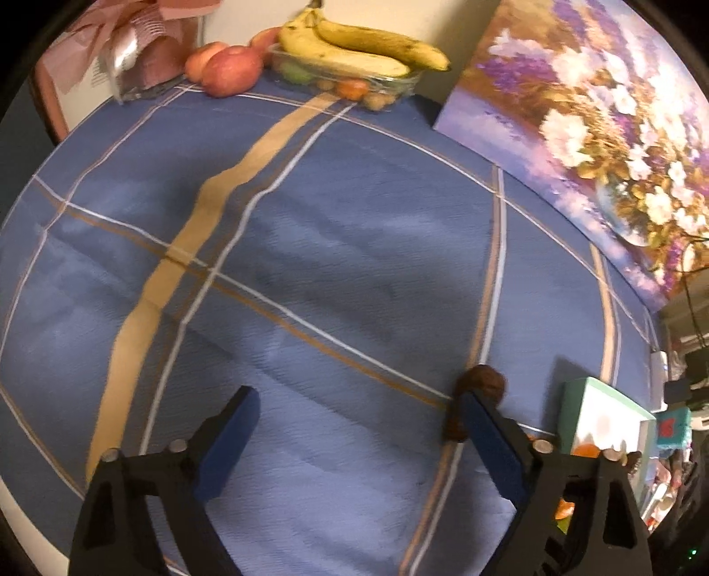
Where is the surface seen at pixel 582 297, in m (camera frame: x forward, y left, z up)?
(0.231, -0.253, 0.015)

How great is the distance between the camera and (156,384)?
0.398ft

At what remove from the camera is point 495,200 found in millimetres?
241

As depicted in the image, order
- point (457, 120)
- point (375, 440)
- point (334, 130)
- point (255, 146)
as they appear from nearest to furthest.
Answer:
point (375, 440) → point (255, 146) → point (334, 130) → point (457, 120)

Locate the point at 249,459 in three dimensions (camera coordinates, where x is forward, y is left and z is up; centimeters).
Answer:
(12.3, 5.9, -8.0)

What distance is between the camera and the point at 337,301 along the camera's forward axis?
165mm

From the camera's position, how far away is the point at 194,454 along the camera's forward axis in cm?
6.1

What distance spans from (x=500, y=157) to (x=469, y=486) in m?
0.347

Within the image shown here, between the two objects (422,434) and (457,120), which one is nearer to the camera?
(422,434)

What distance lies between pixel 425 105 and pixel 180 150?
31.8 centimetres

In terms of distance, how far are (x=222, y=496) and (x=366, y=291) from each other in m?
0.153

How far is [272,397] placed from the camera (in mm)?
138

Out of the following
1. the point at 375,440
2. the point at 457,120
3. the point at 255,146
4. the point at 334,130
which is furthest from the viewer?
the point at 457,120

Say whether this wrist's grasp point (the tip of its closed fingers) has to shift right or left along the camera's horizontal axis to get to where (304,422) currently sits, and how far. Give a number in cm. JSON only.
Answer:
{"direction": "left", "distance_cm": 2.9}

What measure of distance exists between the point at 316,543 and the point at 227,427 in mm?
102

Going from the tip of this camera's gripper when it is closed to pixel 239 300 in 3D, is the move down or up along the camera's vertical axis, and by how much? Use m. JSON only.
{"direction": "up", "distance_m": 0.041}

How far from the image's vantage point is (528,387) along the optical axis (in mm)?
179

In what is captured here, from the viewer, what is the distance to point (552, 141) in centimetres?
21.8

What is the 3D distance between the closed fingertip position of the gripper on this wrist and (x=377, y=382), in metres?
0.028

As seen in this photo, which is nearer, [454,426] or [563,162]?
[454,426]

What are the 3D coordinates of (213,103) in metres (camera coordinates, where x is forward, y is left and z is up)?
(0.210, 0.166, 0.237)

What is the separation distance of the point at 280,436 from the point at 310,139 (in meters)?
0.237

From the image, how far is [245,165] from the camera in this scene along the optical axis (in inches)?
7.22

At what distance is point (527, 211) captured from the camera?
25.5 centimetres

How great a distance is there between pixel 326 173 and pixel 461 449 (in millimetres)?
226

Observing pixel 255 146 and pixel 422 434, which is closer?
pixel 422 434

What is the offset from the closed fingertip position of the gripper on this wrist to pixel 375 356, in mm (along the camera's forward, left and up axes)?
(29, -10, 8)
